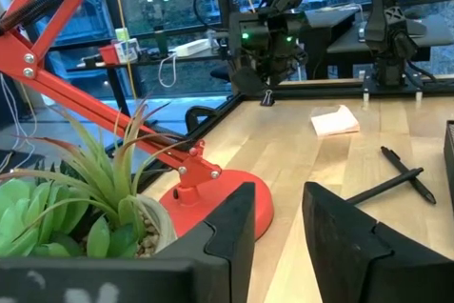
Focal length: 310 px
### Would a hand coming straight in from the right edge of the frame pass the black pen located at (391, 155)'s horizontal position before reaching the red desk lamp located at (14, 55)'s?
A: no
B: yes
B

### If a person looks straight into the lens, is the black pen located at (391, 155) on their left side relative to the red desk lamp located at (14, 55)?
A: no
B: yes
B

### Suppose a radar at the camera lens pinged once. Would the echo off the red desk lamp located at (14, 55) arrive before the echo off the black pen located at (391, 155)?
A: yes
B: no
A

